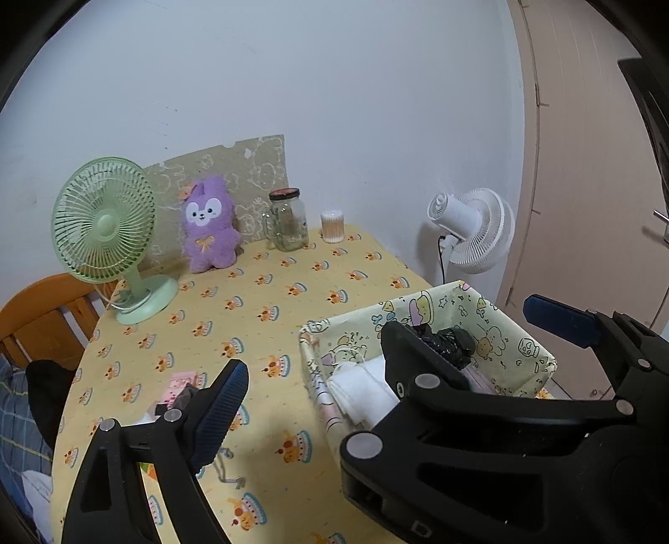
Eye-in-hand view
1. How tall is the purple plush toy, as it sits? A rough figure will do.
188 millimetres
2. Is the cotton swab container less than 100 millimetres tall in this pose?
yes
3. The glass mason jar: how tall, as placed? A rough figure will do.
137 millimetres
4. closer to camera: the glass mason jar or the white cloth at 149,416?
the white cloth
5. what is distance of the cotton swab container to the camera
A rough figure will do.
606 millimetres
